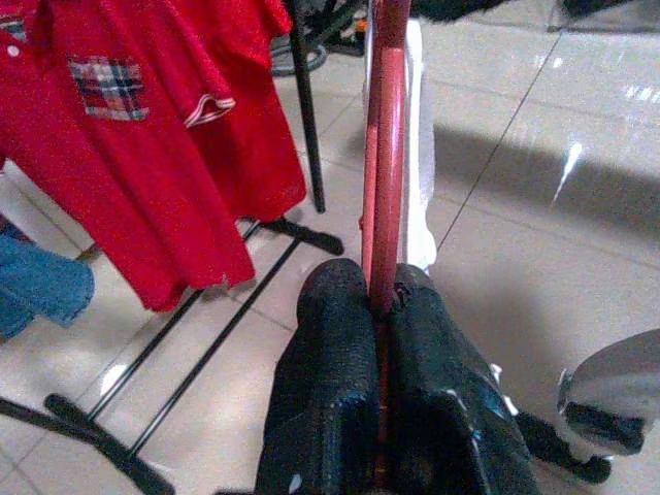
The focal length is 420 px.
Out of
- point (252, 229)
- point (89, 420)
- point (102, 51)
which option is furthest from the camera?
point (252, 229)

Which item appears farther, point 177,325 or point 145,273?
point 177,325

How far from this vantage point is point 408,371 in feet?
0.205

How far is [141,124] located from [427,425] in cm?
64.5

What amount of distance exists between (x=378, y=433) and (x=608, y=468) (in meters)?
0.870

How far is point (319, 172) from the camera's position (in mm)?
1062

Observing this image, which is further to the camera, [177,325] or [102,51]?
[177,325]

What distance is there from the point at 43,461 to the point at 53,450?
23 millimetres

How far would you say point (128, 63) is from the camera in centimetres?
54.0

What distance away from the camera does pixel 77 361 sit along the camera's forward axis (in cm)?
98.0

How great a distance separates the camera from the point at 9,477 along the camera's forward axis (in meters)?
0.849

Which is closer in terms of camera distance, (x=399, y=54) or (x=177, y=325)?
(x=399, y=54)

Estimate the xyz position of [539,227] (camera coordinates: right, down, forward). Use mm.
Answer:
(522, -47, 1083)

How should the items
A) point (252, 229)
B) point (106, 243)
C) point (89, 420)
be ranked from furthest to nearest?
point (252, 229) > point (89, 420) > point (106, 243)

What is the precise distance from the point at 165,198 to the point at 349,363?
0.697 m

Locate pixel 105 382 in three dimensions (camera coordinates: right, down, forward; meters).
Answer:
(-0.521, 0.307, 0.942)

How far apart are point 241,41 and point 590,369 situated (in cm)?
66.8

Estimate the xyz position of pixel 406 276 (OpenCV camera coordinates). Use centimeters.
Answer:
(1.5, 0.6, 8.8)

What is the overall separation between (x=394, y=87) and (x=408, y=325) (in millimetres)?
41

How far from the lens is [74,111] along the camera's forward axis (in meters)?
0.570

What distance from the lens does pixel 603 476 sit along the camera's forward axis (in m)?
0.714

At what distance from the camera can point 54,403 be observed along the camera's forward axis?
90.1 centimetres

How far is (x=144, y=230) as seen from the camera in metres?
0.720
